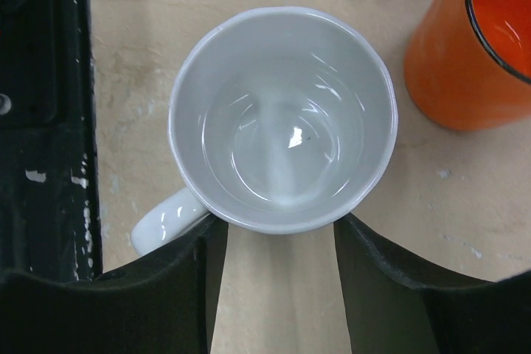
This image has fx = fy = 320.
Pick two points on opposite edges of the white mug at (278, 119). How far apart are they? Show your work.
Physical size: about 8.5 cm
Edge pixels: (169, 136), (395, 103)
Size in pixels = sqrt((395 - 169)^2 + (136 - 103)^2) = 228 px
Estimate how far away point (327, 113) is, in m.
0.146
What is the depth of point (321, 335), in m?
0.202
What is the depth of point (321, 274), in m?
0.204
